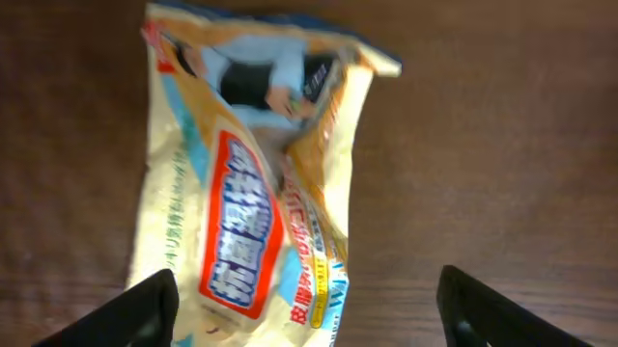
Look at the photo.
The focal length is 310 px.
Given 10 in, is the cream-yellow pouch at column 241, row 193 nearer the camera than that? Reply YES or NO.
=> YES
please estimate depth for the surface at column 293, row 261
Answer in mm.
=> around 137 mm
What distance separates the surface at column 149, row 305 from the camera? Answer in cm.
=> around 7.8 cm
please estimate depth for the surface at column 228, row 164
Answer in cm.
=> around 14.4 cm
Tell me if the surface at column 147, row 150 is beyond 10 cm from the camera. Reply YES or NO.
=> YES
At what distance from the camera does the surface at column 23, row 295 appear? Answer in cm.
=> around 21.3 cm
